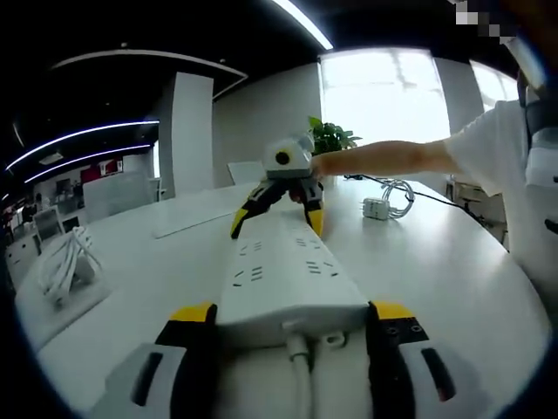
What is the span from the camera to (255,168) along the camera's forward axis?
67.25 inches

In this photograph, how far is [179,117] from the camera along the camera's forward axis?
7.479ft

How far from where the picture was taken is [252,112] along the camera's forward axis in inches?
120.92

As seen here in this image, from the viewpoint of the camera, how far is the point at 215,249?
0.788ft

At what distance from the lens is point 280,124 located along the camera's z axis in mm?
2815

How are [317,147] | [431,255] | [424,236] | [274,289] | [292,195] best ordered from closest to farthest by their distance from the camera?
[274,289] < [431,255] < [424,236] < [292,195] < [317,147]

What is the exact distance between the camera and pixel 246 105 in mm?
3113

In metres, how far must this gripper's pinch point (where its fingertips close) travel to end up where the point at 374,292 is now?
0.081

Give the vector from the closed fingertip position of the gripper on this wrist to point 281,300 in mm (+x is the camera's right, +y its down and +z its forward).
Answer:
(-2, -5, -27)

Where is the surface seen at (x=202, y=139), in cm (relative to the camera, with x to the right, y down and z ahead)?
(-152.0, -143.6, 278.8)

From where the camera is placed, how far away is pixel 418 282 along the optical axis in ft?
0.470

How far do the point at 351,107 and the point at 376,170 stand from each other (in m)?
2.397

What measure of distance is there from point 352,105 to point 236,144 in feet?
7.909

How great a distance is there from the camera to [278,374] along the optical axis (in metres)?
0.076

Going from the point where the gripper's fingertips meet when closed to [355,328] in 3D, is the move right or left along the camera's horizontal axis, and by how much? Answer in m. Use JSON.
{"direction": "right", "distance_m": 0.047}

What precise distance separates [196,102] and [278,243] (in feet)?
11.438

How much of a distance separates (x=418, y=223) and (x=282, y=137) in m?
2.918

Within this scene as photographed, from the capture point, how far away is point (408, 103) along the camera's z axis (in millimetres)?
1662

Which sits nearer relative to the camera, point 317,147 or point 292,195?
point 292,195

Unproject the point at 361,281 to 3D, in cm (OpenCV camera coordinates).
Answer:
(6.9, 5.8, 16.0)

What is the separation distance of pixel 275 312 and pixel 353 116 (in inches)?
107.19

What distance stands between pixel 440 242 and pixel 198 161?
10.984 feet

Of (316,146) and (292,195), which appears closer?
(292,195)

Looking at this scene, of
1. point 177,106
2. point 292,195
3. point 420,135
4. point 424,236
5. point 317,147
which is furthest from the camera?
point 177,106

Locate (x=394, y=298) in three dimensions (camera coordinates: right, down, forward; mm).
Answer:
(90, 67, 129)

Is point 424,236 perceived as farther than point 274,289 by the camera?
Yes

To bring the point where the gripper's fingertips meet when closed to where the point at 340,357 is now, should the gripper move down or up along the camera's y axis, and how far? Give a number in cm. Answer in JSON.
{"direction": "down", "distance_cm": 3.1}
